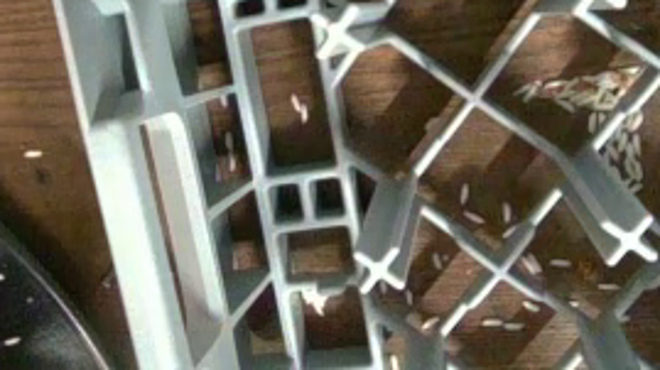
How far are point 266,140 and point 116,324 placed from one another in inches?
3.70

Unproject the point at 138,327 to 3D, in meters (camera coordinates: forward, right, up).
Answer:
(0.183, -0.044, -0.033)

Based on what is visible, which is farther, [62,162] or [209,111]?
[62,162]

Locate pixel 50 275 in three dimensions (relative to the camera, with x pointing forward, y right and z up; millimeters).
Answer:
(277, -99, -32)

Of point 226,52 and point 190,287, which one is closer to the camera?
point 190,287

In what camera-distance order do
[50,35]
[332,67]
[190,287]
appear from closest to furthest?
1. [190,287]
2. [332,67]
3. [50,35]

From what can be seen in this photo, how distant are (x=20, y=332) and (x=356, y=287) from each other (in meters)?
0.132

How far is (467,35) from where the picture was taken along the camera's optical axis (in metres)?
0.253

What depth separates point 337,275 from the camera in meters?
0.267

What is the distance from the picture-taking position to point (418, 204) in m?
0.252

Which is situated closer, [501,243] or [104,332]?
[501,243]

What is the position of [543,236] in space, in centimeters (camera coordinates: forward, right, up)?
(26.5, 6.9, -1.6)

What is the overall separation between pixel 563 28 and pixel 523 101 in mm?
26

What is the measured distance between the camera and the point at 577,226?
26.2cm

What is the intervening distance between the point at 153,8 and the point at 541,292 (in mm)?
144

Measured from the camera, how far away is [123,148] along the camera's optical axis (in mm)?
175

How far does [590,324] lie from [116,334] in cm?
16.6

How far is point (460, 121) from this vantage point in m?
0.236

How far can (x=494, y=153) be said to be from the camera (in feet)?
0.856

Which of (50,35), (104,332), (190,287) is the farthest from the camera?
(104,332)

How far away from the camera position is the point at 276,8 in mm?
244

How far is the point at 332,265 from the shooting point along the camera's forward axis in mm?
271

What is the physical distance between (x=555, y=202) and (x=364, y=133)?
6.4 cm
